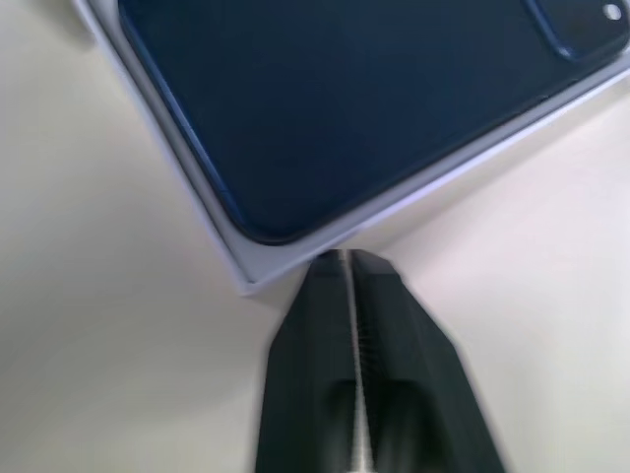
The picture puts the surface at <130, 202> at a depth of 9.3 cm.
The depth of the surface at <97, 155> is 9.4 cm.
The camera is separated from the surface at <217, 166> by 9.0 cm.
The estimated depth of the surface at <424, 168> from the camera is 10.1 cm.
The surface at <141, 31> lies at roughly 9.2 cm from the camera.
Seen from the camera, the surface at <198, 155> lies at a depth of 9.0 cm.
Relative to the camera, the surface at <211, 208> sits at a depth of 9.0 cm.
